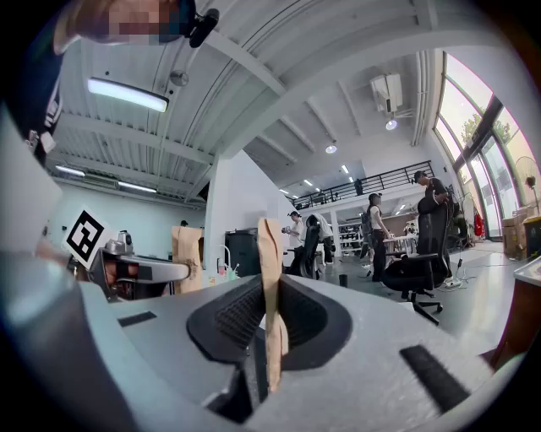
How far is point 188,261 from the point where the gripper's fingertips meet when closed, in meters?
0.139

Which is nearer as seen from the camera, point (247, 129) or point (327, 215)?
point (247, 129)

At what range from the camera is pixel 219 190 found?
1.954 metres

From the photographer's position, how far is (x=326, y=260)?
422.1cm

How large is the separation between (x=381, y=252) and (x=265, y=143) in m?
6.195

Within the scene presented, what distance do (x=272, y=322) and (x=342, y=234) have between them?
21.175 feet

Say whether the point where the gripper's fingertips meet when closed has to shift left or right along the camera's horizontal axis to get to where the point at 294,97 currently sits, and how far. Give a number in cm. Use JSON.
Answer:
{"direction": "right", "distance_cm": 26.1}

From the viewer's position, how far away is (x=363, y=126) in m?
4.209

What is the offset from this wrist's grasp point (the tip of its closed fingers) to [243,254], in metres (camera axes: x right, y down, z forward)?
(-0.376, 0.510, 1.545)

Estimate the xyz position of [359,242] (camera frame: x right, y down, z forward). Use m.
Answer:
(4.021, 1.365, 5.072)

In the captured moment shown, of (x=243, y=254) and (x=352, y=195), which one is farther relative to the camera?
(x=352, y=195)

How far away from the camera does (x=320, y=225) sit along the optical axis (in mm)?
1438

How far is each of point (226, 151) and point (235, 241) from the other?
1486 mm

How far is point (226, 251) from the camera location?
6.074ft

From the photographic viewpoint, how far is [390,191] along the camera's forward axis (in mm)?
3973

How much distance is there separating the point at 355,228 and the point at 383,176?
103.03 inches

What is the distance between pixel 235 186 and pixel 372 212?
9.997 feet

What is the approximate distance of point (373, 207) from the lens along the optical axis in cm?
202.0

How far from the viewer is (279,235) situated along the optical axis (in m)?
0.105

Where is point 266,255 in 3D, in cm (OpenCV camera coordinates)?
(-0.4, 3.5, 10.1)

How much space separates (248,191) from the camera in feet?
11.122

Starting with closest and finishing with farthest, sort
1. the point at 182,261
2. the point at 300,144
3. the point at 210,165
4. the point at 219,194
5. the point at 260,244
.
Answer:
the point at 260,244, the point at 182,261, the point at 219,194, the point at 210,165, the point at 300,144

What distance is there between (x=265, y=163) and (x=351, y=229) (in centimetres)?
584.2

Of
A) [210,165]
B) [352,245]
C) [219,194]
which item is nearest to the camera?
[219,194]

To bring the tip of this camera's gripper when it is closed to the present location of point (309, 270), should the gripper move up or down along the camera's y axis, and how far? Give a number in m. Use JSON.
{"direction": "down", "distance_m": 0.611}

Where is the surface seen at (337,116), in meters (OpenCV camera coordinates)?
(2.779, -4.074, 4.241)

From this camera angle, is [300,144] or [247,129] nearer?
[247,129]
